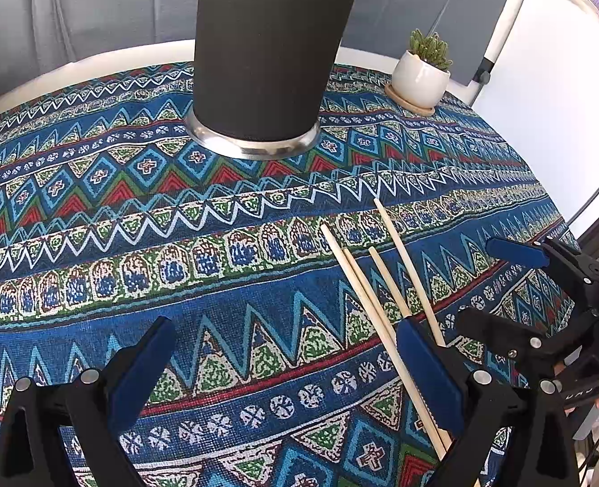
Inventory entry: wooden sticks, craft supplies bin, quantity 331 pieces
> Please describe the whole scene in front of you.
A table is covered with a mostly blue cloth in a pattern of zigzags and diamonds, and several thin, pale wooden sticks lie on it. Behind them stand a dark cylinder with a silvery base and a small green plant in a white pot. Black gripper parts with dark blue pads reach in from the lower edge and the right.
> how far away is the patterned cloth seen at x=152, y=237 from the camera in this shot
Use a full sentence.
The z-distance from the camera to the patterned cloth seen at x=152, y=237 is 13.8cm.
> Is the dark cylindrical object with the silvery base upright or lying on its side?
It's upright.
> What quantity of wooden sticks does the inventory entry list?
331 pieces
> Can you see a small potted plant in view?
Yes, there is one.
